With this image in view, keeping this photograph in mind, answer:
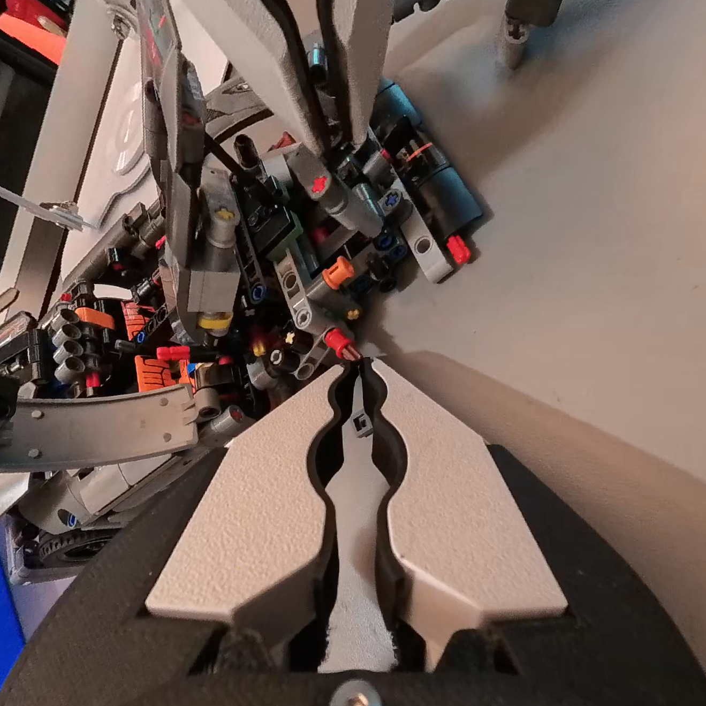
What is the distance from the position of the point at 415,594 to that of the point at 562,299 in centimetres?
9.2

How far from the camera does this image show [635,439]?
0.335ft

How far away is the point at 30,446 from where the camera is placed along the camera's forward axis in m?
0.129

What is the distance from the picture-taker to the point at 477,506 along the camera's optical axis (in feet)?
0.251

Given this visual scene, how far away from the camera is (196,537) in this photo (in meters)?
0.071

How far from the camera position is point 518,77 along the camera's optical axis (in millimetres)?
151

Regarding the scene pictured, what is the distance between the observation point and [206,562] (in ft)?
0.217

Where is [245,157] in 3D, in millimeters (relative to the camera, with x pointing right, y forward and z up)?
(-37, 161, 65)

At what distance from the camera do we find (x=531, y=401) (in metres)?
0.119

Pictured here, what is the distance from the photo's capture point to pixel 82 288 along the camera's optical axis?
20.3 cm

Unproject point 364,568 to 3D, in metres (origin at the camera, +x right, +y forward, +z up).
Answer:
(0.004, 0.135, -0.074)

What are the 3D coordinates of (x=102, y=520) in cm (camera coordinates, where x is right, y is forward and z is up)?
(-10.4, 17.2, -7.1)

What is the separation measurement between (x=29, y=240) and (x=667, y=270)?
0.519 meters

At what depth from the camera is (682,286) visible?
106 millimetres

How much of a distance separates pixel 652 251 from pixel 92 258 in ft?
0.704
